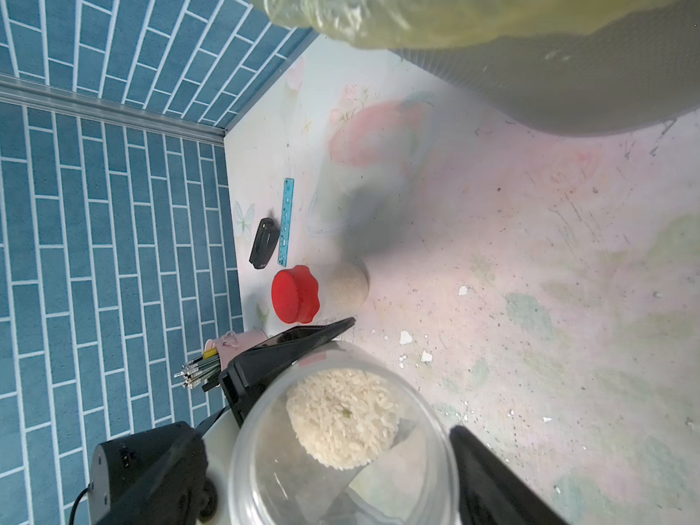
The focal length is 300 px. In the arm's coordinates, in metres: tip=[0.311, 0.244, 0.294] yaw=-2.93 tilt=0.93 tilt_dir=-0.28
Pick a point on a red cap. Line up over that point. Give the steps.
Red cap: at (295, 295)
Spot straight below the gripper: (550, 315)
Error right in the picture: about -0.221 m
Error up in the picture: about 0.005 m
Picture right, in the arm's axes = (cos(yaw), sin(yaw)) = (cos(-2.93), sin(-2.93)) = (-0.978, -0.210)
Picture up, in the arm's axes = (-sin(yaw), cos(yaw)) = (0.210, -0.978)
Move = error right * picture right + error up * picture up = -0.221 * (-0.978, -0.210) + 0.005 * (0.210, -0.978) = (0.217, 0.042) m
Goal = tip + move = (0.311, 0.244) + (0.217, 0.042) = (0.528, 0.286) m
Distance to move = sqrt(0.217^2 + 0.042^2) = 0.221 m
Already lined up (within 0.02 m)? 0.221 >= 0.02, so no
